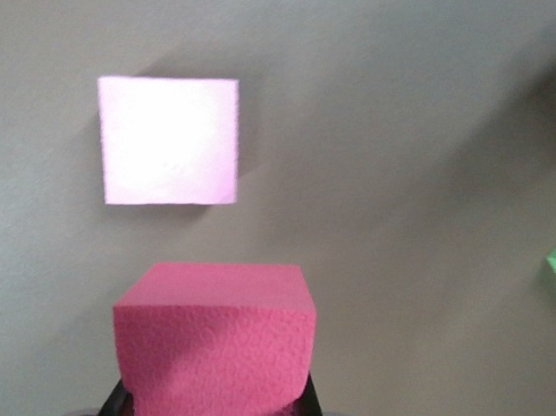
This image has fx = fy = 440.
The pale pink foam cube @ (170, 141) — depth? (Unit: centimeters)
20.9 centimeters

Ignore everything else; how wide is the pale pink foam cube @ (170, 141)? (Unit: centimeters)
6.4 centimeters

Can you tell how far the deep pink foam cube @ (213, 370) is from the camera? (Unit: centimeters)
12.7 centimeters

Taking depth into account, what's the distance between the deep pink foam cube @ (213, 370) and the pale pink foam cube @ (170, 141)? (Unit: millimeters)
121 millimeters

